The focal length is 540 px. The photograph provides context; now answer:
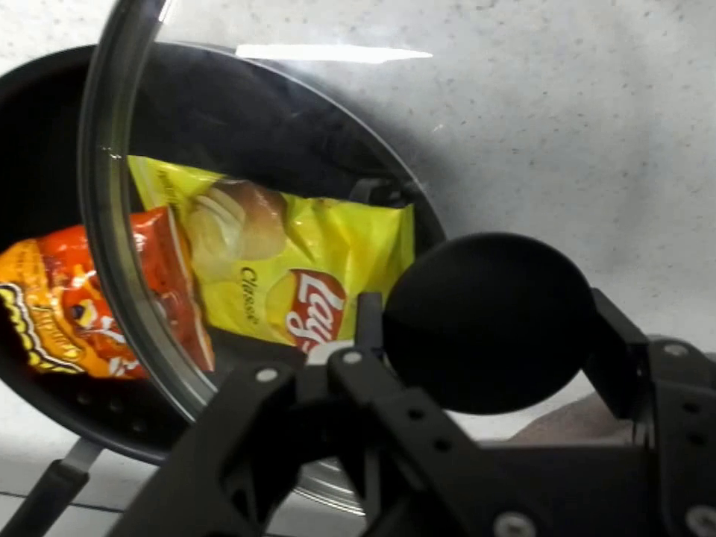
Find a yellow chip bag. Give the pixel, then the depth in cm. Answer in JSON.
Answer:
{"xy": [344, 231], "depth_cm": 28.4}

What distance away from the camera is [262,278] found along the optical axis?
28.4cm

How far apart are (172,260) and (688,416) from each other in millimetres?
270

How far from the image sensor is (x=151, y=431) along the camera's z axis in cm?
37.3

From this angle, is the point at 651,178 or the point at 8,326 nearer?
the point at 651,178

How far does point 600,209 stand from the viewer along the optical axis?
0.316 meters

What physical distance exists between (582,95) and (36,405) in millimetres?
363

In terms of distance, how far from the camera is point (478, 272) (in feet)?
0.482

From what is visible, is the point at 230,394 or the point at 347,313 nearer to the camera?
the point at 230,394

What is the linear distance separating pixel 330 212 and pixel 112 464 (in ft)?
1.096

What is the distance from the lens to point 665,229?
12.59 inches

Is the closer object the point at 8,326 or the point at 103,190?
the point at 103,190

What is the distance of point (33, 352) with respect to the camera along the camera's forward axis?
300 millimetres

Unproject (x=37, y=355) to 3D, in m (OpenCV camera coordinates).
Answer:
(-0.172, 0.047, 0.301)

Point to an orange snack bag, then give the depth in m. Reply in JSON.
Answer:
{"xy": [84, 298], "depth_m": 0.295}

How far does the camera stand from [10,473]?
0.486 meters

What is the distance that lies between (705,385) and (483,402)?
6.1 centimetres

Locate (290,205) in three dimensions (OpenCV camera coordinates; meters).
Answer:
(-0.034, -0.032, 0.280)

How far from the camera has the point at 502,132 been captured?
0.294m
